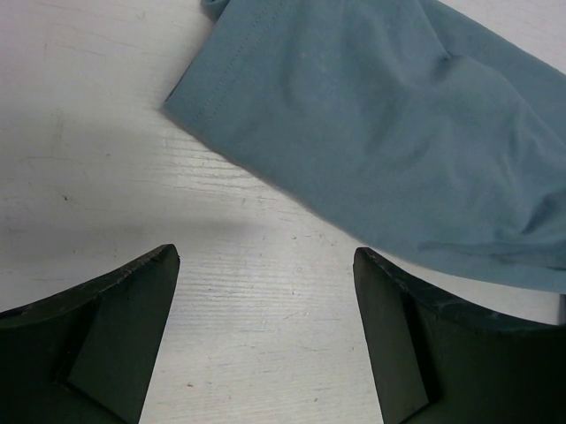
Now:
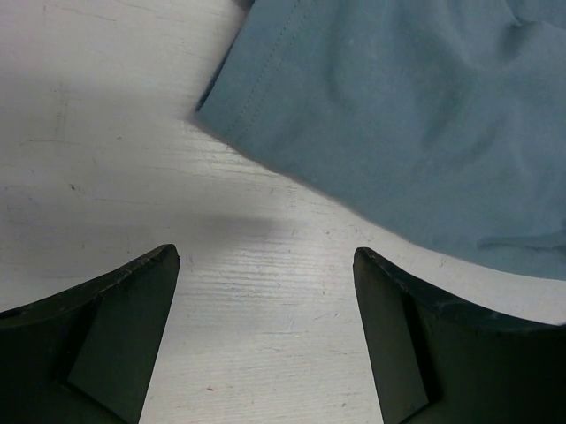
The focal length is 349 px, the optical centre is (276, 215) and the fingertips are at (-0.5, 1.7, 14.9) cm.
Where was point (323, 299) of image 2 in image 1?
[292, 299]
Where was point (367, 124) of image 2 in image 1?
[317, 127]
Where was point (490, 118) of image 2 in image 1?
[424, 132]
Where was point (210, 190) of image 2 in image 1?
[188, 199]
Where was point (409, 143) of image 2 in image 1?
[354, 147]
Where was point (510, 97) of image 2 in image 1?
[440, 115]
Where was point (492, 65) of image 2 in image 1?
[424, 86]
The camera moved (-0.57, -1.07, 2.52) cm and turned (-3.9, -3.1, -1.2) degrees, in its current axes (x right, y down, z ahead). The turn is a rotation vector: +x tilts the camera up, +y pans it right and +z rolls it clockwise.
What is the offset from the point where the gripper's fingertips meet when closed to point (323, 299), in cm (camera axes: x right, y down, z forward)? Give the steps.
Same point in image 1: (292, 299)
Lens distortion: small
Without the rotation = (292, 299) rotated by (3.9, 3.1, 1.2) degrees = (309, 275)
Disparity in y = 275 - 299 = -24 px
Pixels from centre = 275 - 215 = 60 px
Depth = (focal length * move down - pixels from centre * move ahead) / disparity = (349 * (-1.07) - 60 * 2.52) / (-24) = (-373.43 - 151.2) / (-24) = -524.63 / (-24) = 21.9 cm
Right of the camera = (x - centre x) * depth / focal length = (323 - 276) * 21.9 / 349 = 2.9 cm
Down from the camera = (y - centre y) * depth / focal length = (299 - 215) * 21.9 / 349 = 5.3 cm
Offset = (right, down, depth) - fingertips = (2.9, 5.3, 21.9) - (-0.5, 1.7, 14.9) = (3.4, 3.6, 7.0) cm
Is that point where the fingertips would close? no
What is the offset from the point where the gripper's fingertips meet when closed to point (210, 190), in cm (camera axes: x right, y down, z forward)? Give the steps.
Same point in image 1: (188, 199)
Lens distortion: small
Without the rotation = (188, 199) rotated by (3.9, 3.1, 1.2) degrees = (208, 174)
Disparity in y = 174 - 190 = -16 px
Pixels from centre = 174 - 215 = -41 px
Depth = (focal length * move down - pixels from centre * move ahead) / disparity = (349 * (-1.07) - (-41) * 2.52) / (-16) = (-373.43 - (-103.32)) / (-16) = -270.11 / (-16) = 16.9 cm
Right of the camera = (x - centre x) * depth / focal length = (210 - 276) * 16.9 / 349 = -3.2 cm
Down from the camera = (y - centre y) * depth / focal length = (190 - 215) * 16.9 / 349 = -1.2 cm
Offset = (right, down, depth) - fingertips = (-3.2, -1.2, 16.9) - (-0.5, 1.7, 14.9) = (-2.7, -2.9, 2.0) cm
Is that point where the fingertips would close? no
